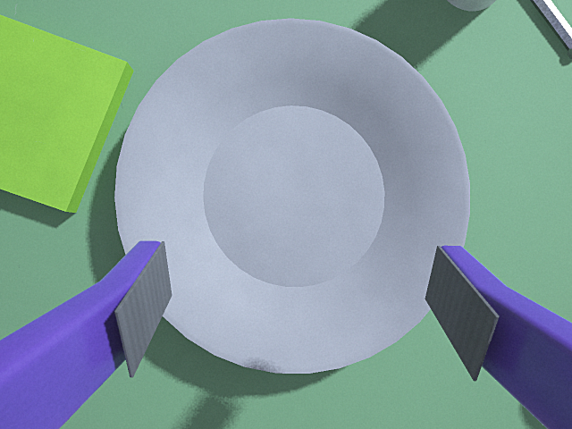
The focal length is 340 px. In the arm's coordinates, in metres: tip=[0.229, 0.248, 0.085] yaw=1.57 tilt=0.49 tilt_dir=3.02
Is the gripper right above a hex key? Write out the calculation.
Hex key: pixel (555, 22)
Spot straight below the gripper: (284, 256)
Error right in the image ≈ 0.157 m
Error up in the image ≈ 0.138 m
Image right, in the arm's axes = (cos(yaw), sin(yaw)) = (cos(1.57), sin(1.57)) = (0.001, 1.000)
Image up, in the arm's axes = (-sin(yaw), cos(yaw)) = (-1.000, 0.001)
Move = error right * image right + error up * image up = 0.157 * (0.001, 1.000) + 0.138 * (-1.000, 0.001) = (-0.138, 0.157) m
Goal = tip + move = (0.229, 0.248) + (-0.138, 0.157) = (0.091, 0.405) m
Length of the move = sqrt((-0.138)^2 + 0.157^2) = 0.209 m
Lined up (within 0.02 m)? 0.209 >= 0.02, so no
